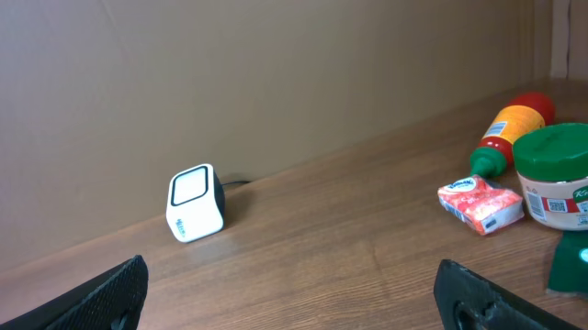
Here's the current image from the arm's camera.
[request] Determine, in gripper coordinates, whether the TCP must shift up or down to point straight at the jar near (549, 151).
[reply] down
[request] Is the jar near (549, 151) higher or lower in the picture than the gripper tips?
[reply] higher
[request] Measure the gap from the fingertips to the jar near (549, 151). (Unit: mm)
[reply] about 296 millimetres
